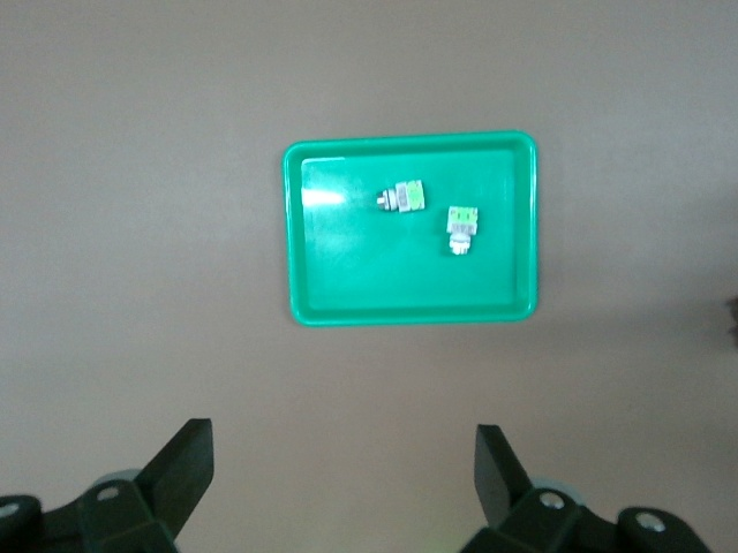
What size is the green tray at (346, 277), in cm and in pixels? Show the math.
Physical size ≈ 33.9 cm
Edge pixels: (286, 233), (538, 225)
Apparent size = √((538 − 286)² + (233 − 225)²) = 252 px
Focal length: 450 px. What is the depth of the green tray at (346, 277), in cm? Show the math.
Depth = focal length × physical size / apparent size = 450 × 33.9 / 252 = 60.5 cm
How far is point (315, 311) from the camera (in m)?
0.640
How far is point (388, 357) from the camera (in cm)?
64.8
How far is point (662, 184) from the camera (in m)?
0.602
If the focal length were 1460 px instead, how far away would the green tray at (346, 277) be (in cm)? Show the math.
Depth = focal length × physical size / apparent size = 1460 × 33.9 / 252 = 196.4 cm
